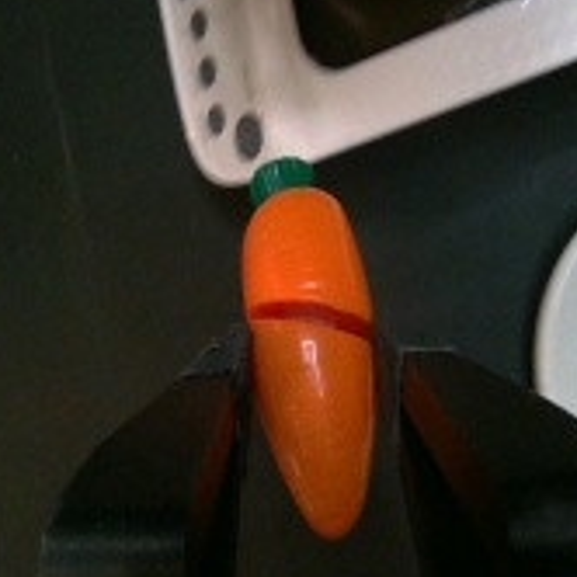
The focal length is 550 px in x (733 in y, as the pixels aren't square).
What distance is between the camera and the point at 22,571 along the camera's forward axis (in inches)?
10.86

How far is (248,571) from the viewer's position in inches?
9.62

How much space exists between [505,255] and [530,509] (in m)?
0.156

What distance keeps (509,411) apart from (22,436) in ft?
0.835

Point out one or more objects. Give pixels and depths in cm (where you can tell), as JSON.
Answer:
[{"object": "carrot", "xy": [311, 366], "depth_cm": 12.6}, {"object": "grey tray", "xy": [203, 102]}]

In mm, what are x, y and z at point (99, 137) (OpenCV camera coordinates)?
(-94, -56, 269)

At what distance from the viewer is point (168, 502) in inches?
2.96

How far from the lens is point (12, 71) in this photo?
0.285m

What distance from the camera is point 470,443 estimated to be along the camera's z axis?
84 millimetres

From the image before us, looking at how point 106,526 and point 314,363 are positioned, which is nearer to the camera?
point 106,526

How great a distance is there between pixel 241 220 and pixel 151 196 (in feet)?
0.153

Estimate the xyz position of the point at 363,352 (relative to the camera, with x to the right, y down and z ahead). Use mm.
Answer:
(18, 11, 131)

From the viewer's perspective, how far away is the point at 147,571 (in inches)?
2.78

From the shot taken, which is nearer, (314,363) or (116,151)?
(314,363)

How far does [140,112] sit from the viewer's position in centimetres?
26.4

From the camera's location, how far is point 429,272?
22.2 centimetres

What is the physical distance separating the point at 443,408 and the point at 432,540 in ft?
0.092

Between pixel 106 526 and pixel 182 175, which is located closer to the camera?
pixel 106 526
